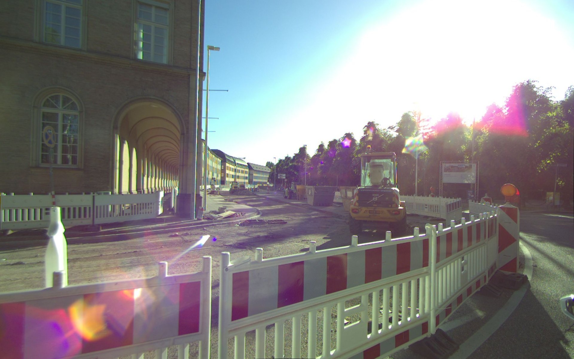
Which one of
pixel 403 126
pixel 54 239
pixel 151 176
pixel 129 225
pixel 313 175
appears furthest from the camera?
pixel 313 175

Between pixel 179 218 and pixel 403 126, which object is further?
pixel 403 126

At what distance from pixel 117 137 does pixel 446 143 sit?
28141 mm

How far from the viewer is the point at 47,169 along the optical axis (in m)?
10.5

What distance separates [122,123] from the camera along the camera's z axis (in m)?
13.5

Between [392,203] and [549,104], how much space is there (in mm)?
22676

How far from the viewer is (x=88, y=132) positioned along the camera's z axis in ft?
36.2

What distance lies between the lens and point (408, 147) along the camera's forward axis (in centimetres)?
3580

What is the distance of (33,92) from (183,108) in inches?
195

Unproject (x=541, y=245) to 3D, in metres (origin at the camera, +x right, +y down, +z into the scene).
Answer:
(6.44, 1.57, 7.52)

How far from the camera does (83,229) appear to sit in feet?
28.5

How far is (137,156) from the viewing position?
66.0ft

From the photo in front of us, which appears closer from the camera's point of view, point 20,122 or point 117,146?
point 20,122

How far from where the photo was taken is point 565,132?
25.4 metres

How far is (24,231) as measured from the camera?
8.05 m

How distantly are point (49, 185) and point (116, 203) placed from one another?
2.87 m

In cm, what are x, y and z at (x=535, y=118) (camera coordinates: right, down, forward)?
(1857, -460, 2222)

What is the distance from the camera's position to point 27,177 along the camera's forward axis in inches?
405

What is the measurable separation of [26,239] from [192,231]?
14.1 ft

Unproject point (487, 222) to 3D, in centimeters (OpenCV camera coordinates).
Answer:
(341, 67, 506)

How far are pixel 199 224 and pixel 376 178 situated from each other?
6.65 meters

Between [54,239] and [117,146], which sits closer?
[54,239]

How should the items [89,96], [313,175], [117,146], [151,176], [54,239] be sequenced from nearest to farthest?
[54,239] → [89,96] → [117,146] → [151,176] → [313,175]
